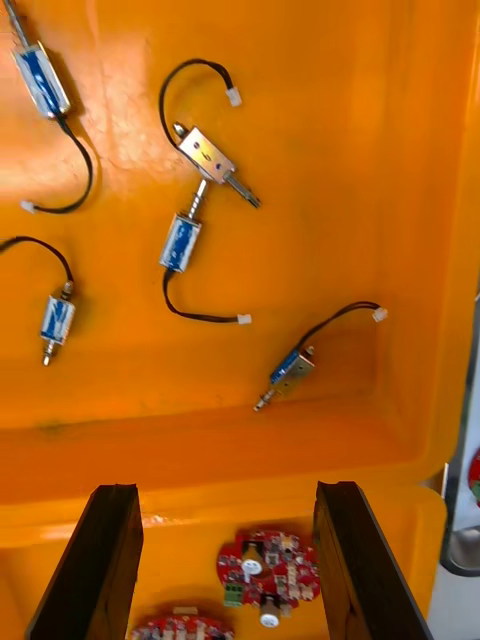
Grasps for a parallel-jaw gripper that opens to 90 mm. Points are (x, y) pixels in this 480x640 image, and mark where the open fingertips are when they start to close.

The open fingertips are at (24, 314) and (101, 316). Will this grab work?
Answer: Yes

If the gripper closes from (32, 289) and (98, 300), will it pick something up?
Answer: Yes

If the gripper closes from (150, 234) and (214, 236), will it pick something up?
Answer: Yes

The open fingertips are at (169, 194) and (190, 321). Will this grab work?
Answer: Yes

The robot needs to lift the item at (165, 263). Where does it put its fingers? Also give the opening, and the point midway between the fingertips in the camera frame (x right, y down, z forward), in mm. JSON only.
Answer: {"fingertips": [[154, 200], [277, 207]], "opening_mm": 70, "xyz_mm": [-8, -60, 221]}

